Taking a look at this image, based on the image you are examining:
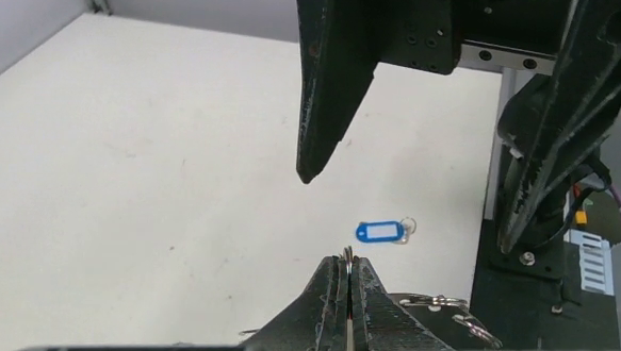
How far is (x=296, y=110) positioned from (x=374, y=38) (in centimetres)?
39.8

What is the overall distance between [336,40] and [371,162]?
35.5 centimetres

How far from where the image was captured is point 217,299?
42.7cm

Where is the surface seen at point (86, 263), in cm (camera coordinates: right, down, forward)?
(-21.8, 8.7, 46.9)

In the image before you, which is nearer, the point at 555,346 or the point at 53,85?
the point at 555,346

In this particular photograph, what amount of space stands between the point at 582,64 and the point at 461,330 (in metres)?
0.30

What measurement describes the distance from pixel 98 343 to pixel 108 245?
10.8 cm

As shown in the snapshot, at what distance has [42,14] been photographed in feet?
2.51

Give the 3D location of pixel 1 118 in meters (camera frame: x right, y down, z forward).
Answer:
(-0.398, -0.072, 0.642)

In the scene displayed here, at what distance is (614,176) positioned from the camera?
0.49m

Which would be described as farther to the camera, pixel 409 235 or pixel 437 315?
pixel 409 235

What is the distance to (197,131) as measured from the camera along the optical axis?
59.7cm

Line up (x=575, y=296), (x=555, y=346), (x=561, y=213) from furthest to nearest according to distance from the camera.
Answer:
(x=561, y=213)
(x=575, y=296)
(x=555, y=346)

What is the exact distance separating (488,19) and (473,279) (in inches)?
11.38

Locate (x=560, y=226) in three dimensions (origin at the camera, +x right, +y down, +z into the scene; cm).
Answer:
(24.9, 5.0, 43.5)

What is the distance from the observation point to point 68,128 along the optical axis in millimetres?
619

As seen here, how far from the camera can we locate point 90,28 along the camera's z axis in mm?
795

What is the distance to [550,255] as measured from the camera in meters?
0.42

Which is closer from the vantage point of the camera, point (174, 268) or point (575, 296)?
point (575, 296)

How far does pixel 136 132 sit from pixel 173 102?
67mm

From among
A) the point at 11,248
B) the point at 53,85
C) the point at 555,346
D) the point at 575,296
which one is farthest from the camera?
the point at 53,85

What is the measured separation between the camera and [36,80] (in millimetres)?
701

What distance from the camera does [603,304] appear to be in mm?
386
